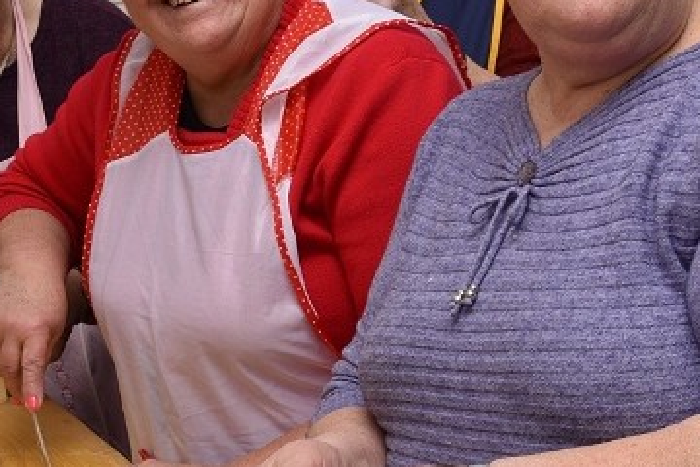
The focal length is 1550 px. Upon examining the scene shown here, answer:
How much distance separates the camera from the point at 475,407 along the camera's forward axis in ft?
4.21

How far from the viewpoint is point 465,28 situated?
2307mm

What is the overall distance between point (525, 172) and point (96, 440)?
747 millimetres

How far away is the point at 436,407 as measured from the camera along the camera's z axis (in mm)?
1322

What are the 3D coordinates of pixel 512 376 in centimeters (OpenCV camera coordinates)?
(13, 11, 124)

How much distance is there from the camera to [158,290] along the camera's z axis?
1690mm

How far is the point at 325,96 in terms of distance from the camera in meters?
1.61

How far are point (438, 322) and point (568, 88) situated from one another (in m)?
0.23

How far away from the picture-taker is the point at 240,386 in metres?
1.67

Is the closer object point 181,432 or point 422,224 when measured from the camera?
point 422,224

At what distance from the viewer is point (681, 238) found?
1.19m

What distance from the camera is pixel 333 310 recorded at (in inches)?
62.9

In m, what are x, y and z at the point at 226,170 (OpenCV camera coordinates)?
(-0.13, -0.07, 1.65)

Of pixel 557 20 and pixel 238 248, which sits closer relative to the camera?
pixel 557 20

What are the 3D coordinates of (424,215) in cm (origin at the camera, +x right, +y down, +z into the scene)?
(7, -2, 140)

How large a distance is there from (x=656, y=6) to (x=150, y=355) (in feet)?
2.41

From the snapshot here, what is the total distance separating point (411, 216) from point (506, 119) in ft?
0.40

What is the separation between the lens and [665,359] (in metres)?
1.17

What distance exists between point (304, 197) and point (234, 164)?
95 millimetres

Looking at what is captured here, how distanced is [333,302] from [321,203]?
4.0 inches

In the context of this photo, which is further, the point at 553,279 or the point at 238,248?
the point at 238,248
